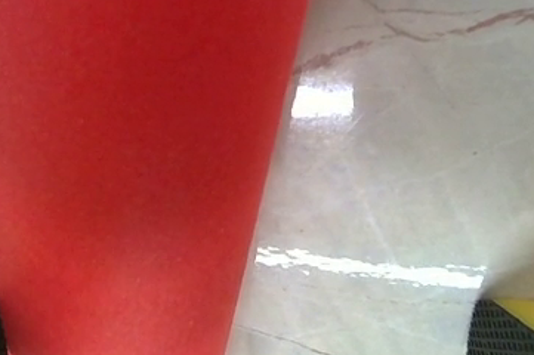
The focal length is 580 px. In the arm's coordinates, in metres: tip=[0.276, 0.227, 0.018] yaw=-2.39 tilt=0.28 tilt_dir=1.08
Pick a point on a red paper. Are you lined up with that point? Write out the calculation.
Red paper: pixel (59, 17)
Spot straight below the gripper: (248, 290)
Gap right in the picture ≈ -0.022 m
Gap up in the picture ≈ 0.052 m
Picture right, in the arm's axes = (cos(yaw), sin(yaw)) = (cos(-2.39), sin(-2.39)) = (-0.731, -0.683)
Picture up, in the arm's axes = (-sin(yaw), cos(yaw)) = (0.683, -0.731)
Move = gap right * picture right + gap up * picture up = -0.022 * (-0.731, -0.683) + 0.052 * (0.683, -0.731) = (0.052, -0.023) m
New position = tip + move = (0.276, 0.227) + (0.052, -0.023) = (0.328, 0.204) m
Length of the move = sqrt(0.052^2 + (-0.023)^2) = 0.057 m
Lined up (within 0.02 m)? 0.057 >= 0.02, so no
